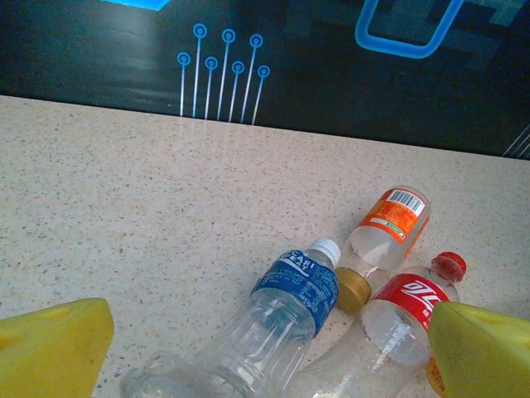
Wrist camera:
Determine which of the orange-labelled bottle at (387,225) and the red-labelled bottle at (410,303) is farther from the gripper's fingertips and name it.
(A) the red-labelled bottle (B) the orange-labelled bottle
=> B
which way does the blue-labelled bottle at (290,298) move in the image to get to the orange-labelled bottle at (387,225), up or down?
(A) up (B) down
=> A
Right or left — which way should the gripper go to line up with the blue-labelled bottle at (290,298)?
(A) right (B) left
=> A
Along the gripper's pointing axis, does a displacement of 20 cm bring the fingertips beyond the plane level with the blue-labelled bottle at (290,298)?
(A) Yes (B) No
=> A
